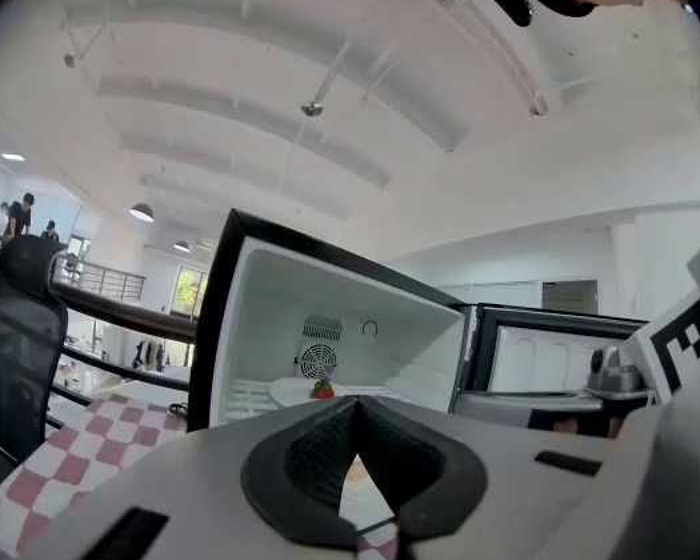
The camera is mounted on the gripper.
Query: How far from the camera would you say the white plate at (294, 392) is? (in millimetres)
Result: 305 millimetres
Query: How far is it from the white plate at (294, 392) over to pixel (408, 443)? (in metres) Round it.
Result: 0.30 metres
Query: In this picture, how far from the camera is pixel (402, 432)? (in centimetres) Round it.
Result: 7 centimetres
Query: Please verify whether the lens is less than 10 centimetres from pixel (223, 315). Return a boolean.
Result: false
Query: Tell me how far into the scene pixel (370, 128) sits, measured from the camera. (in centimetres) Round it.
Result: 250 centimetres
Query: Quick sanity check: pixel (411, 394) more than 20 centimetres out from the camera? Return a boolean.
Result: true
